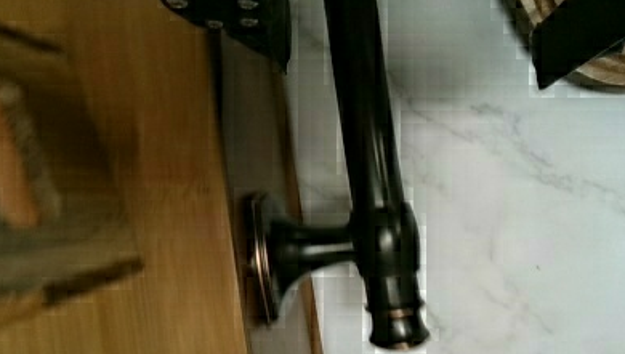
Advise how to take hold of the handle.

Grip it around the long bar

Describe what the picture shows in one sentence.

A close-up shows a dark bar handle mounted on a wooden surface, with a pale, grey-veined, marble-look surface to the right and black gripper parts at the top edge.

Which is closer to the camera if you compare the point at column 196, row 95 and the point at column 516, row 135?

The point at column 196, row 95

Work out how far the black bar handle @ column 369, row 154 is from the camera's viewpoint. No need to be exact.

20 cm

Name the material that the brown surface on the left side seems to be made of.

Wood

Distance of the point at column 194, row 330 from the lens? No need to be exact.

16 cm

